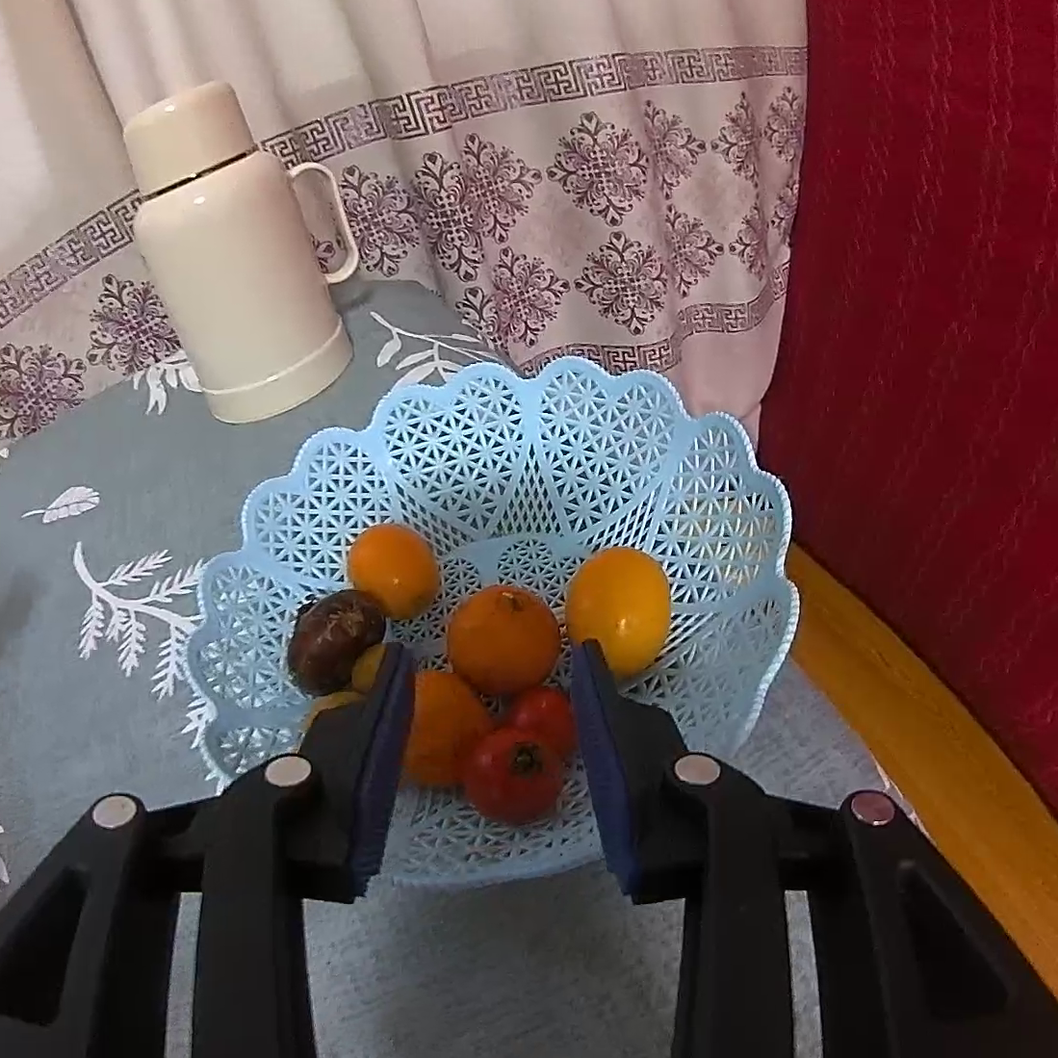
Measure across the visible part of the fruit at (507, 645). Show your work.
Real size ≈ 3.8 cm
Edge pixels: (463, 601), (543, 681)
Apparent size = √((543 - 463)² + (681 - 601)²) = 113 px
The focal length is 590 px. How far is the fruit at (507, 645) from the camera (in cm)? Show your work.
Distance from the camera = focal length × real size / apparent size = 590 × 3.8 / 113 = 19.8 cm
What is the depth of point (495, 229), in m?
0.693
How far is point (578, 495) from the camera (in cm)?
25.8
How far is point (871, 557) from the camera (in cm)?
89.9
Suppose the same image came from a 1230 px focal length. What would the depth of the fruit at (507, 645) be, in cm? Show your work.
Distance from the camera = focal length × real size / apparent size = 1230 × 3.8 / 113 = 41.4 cm
